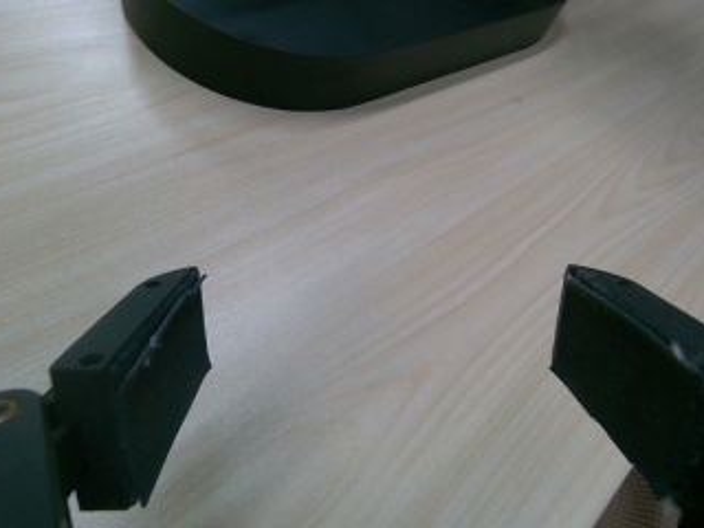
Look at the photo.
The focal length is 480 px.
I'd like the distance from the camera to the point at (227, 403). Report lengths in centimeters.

~14.1 cm.

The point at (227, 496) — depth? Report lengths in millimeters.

~128 mm.

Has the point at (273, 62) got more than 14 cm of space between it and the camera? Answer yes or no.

Yes.

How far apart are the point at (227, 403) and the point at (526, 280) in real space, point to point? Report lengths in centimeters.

~13.0 cm.

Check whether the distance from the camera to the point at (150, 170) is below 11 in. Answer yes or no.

Yes.

